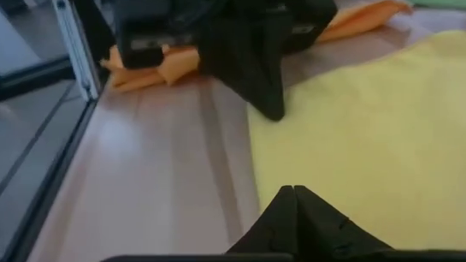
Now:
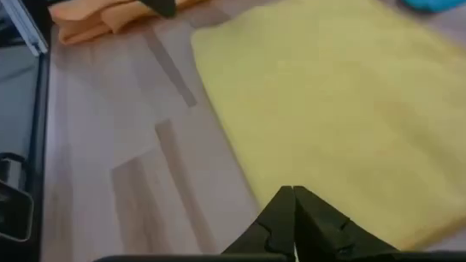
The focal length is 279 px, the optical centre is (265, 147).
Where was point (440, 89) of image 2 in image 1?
out of view
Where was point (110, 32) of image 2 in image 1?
[164, 83]
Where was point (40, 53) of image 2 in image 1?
[90, 98]
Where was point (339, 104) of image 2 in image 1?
out of view
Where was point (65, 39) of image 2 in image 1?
[116, 86]
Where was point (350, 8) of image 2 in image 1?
out of view
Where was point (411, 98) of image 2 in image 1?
out of view
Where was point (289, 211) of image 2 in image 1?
on the gripper
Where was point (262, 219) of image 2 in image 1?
on the gripper
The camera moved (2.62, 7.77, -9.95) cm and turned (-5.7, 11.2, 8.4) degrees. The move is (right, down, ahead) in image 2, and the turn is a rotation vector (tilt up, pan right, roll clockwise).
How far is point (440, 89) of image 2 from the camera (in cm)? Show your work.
Match in image 1: out of view, so can't triangulate
Estimated depth: about 20.5 cm
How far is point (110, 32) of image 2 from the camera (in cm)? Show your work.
Match in image 1: (164, 83)
Lens distortion: small
Corrected for the turn = (164, 83) rotated by (5.7, -11.2, -8.4) degrees = (81, 67)
Disparity in y = 67 - 32 = 35 px
Pixels from centre = 67 - 147 = -80 px
Depth = (focal length * move down - pixels from centre * move ahead) / disparity = (279 * 7.77 - (-80) * (-9.95)) / 35 = (2167.83 - 796) / 35 = 1371.83 / 35 = 39.2 cm
